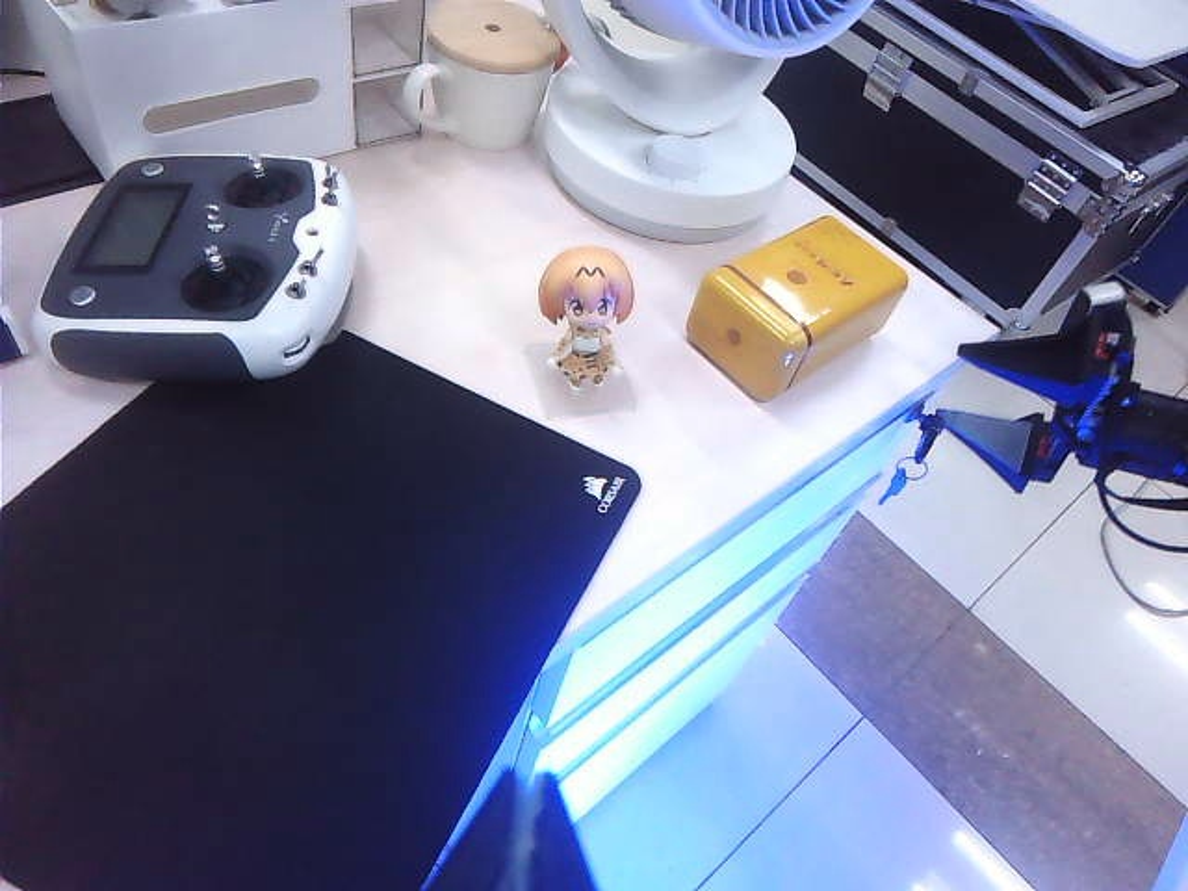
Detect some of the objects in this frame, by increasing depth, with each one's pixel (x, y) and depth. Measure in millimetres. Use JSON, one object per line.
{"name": "black mouse pad", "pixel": [284, 633], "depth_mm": 402}
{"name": "anime figurine", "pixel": [589, 288], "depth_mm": 471}
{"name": "yellow metal tin box", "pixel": [771, 316], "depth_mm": 533}
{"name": "white storage box", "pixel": [271, 77], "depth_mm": 569}
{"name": "black mouse pad", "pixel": [39, 156], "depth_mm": 582}
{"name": "white fan", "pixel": [680, 143], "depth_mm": 640}
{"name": "white mug", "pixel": [477, 108], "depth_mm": 656}
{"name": "black flight case", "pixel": [1014, 162], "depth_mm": 1608}

